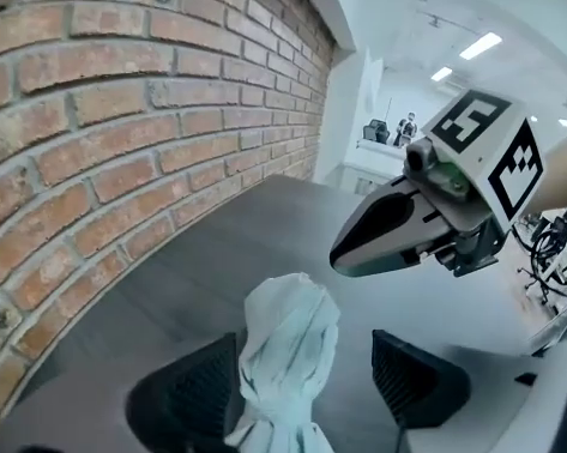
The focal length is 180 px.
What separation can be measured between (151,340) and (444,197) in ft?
1.175

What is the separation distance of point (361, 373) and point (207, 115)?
0.534 meters

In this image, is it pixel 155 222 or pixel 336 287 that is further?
pixel 155 222

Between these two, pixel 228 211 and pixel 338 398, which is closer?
pixel 338 398

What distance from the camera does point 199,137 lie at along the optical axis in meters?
0.364

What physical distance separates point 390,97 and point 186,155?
475.6 cm

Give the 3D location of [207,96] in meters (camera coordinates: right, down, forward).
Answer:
(-0.164, -0.277, 0.341)

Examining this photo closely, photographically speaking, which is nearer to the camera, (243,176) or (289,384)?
(289,384)

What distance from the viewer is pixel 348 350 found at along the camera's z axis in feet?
0.638

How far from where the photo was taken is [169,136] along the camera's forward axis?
0.986 ft

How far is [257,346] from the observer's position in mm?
121

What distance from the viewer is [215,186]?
45.4cm

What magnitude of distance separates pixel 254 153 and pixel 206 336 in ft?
1.704

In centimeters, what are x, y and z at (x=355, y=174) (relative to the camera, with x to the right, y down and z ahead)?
(45.0, -34.3, 109.0)

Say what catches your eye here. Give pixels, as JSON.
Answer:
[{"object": "umbrella", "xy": [283, 388]}]

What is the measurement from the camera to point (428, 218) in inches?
4.58

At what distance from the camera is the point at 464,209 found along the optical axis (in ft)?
0.297

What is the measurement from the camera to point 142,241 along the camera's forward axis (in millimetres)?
303
